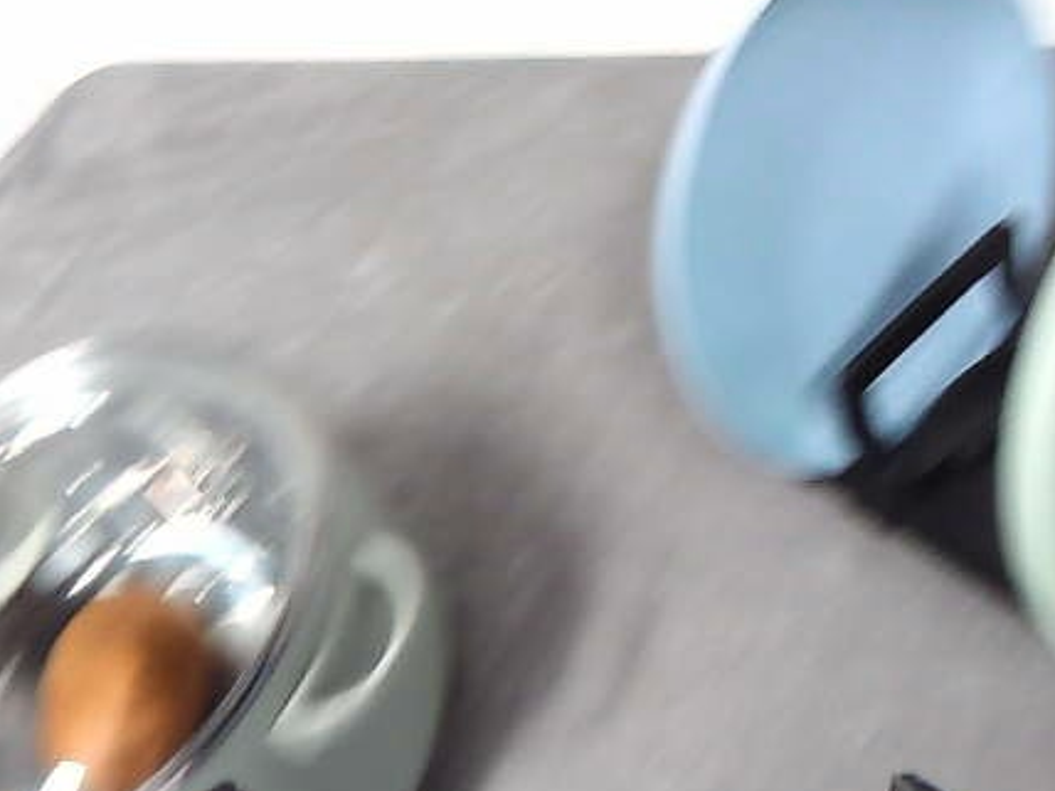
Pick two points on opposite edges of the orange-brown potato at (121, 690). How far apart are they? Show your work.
Physical span ~ 7.6 cm
Endpoints: (71, 760), (183, 604)
Span in pixels = sqrt((183 - 71)**2 + (760 - 604)**2) = 192 px
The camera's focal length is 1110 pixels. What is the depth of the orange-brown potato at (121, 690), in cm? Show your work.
Distance = focal length * physical span / span in pixels = 1110 * 7.6 / 192 = 43.9 cm
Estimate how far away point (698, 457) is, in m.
0.534
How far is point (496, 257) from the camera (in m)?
0.663
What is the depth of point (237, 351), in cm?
68.7
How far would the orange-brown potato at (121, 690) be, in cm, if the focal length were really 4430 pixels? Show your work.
Distance = focal length * physical span / span in pixels = 4430 * 7.6 / 192 = 175.4 cm
